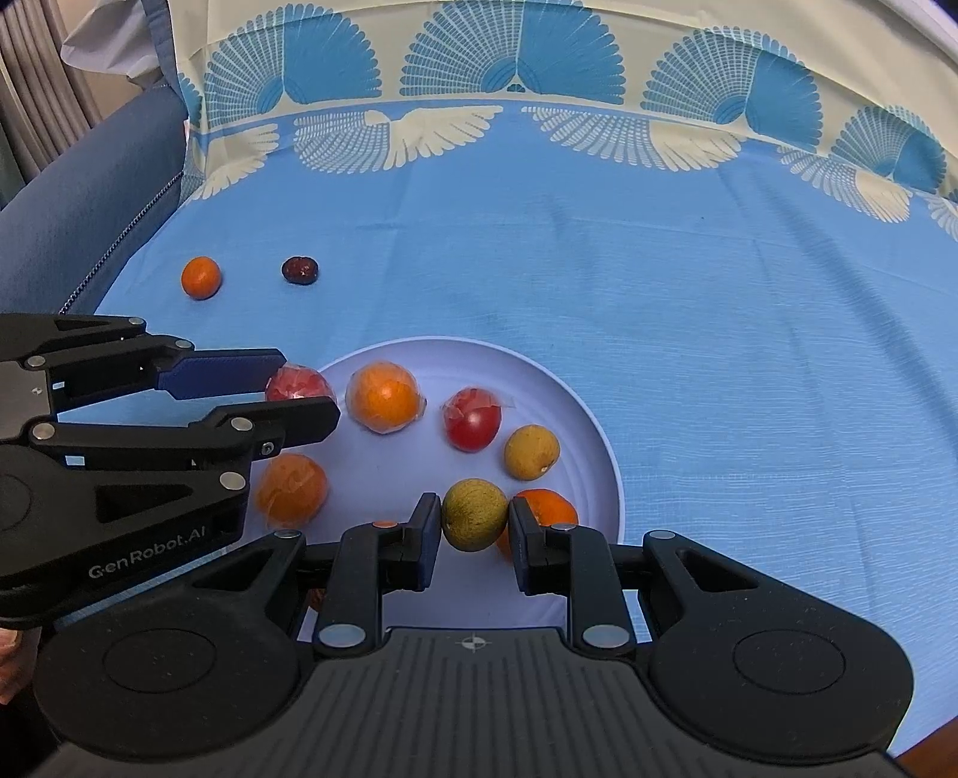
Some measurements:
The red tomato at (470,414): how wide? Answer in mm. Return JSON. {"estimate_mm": 29}
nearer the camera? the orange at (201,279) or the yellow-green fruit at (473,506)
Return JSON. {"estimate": "yellow-green fruit"}
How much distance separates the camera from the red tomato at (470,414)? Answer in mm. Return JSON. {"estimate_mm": 225}
